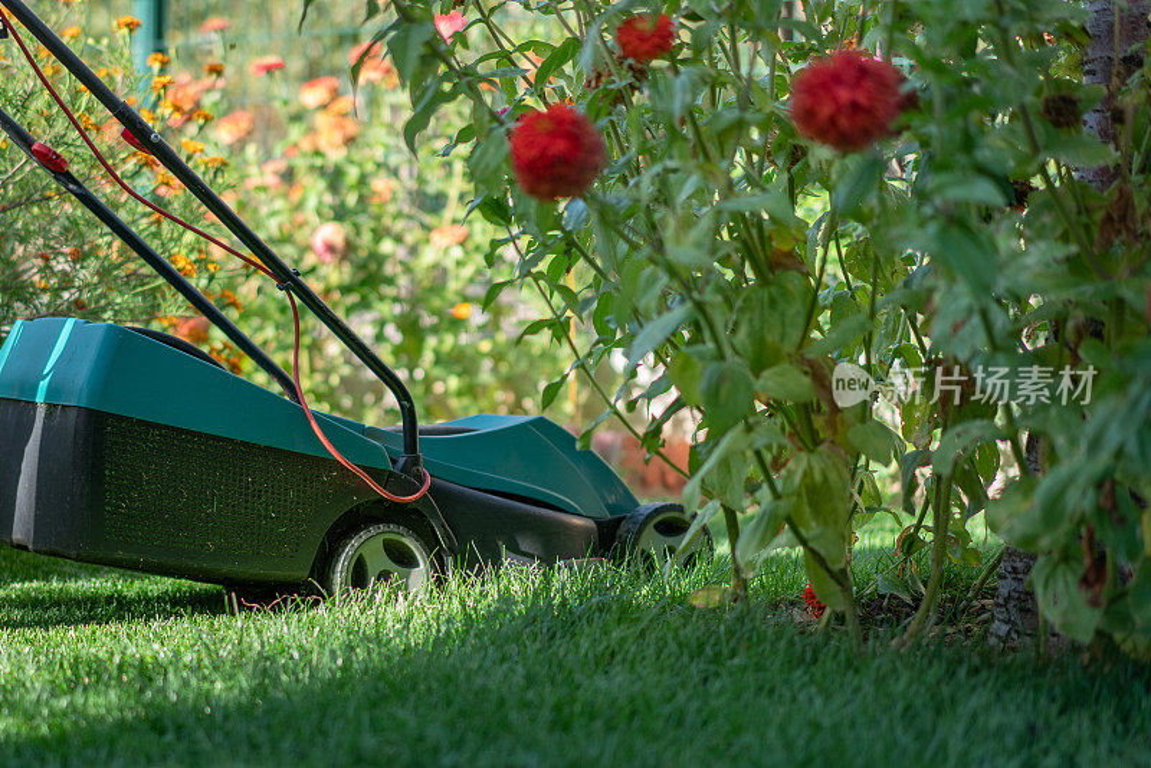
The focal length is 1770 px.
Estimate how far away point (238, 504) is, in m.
2.336
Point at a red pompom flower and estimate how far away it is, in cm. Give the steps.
Pixel: (846, 99)
Edge pixels: (792, 110), (898, 91)
Apparent size = √((898 - 792)² + (110 - 91)²) = 108 px
Actual size ≈ 10.4 cm
Distance from the camera = focal length · actual size / apparent size = 1770 · 10.4 / 108 = 170.4 cm
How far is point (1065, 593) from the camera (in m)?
1.841
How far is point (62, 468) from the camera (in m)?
2.206
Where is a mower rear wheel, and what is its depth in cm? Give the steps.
Pixel: (380, 560)
Edge pixels: (327, 568), (432, 554)
Apparent size = √((432 - 327)² + (568 - 554)²) = 106 px
Actual size ≈ 15.2 cm
Distance from the camera = focal length · actual size / apparent size = 1770 · 15.2 / 106 = 253.8 cm
